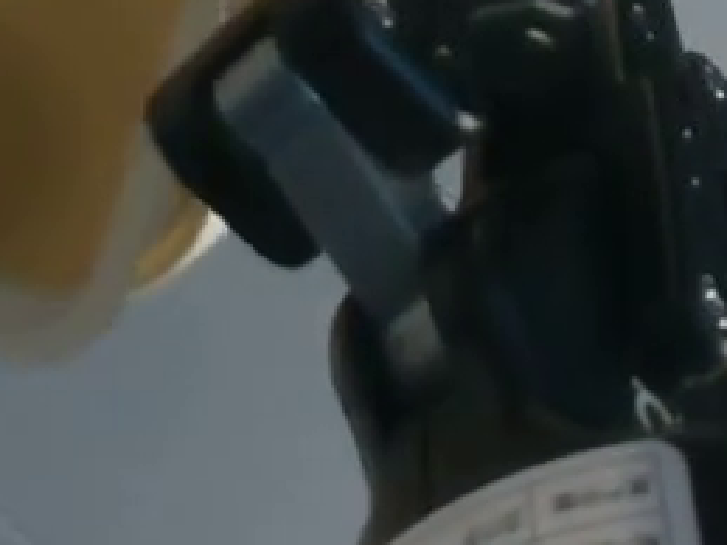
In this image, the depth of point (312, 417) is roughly 1.30 m.
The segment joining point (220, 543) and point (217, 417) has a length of 0.10 m.
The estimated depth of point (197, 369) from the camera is 1.33 m.
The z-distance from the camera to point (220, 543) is 1.33 m.
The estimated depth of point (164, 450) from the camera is 1.34 m.
